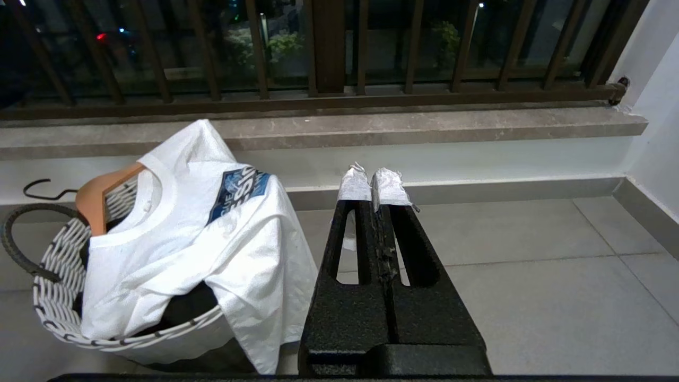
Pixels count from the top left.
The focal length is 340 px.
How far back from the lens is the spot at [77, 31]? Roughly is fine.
79 cm
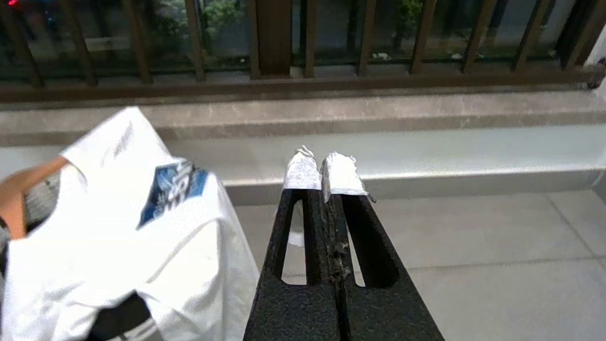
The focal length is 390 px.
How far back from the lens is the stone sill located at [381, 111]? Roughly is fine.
90 cm
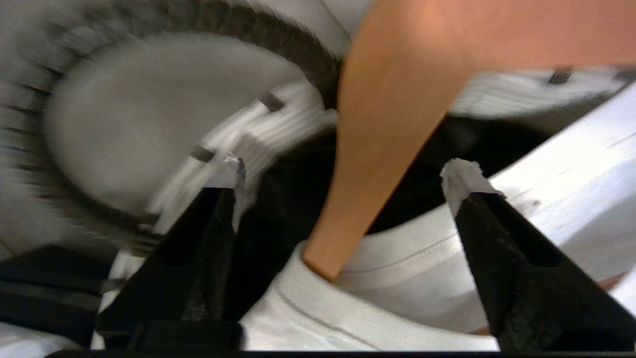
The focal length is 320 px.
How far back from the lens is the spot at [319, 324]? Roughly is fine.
14 cm
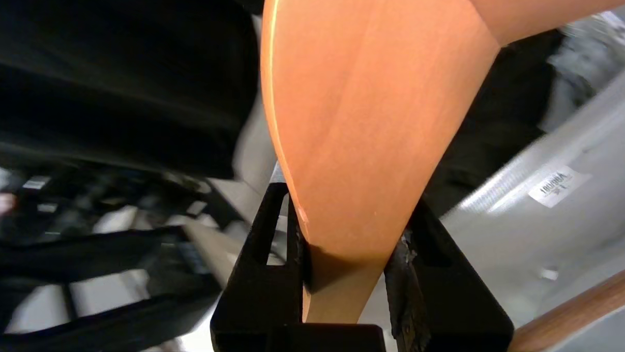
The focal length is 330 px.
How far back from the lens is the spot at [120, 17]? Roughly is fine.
29 cm
